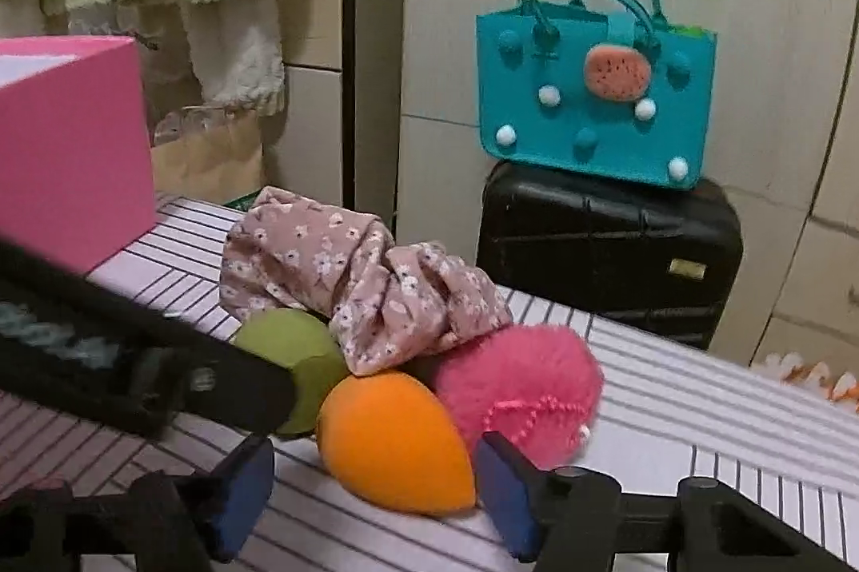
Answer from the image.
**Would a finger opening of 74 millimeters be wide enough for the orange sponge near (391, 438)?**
yep

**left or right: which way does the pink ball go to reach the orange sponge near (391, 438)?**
left

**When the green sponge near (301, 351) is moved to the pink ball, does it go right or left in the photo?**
right

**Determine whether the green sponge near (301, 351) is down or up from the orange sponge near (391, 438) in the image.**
up

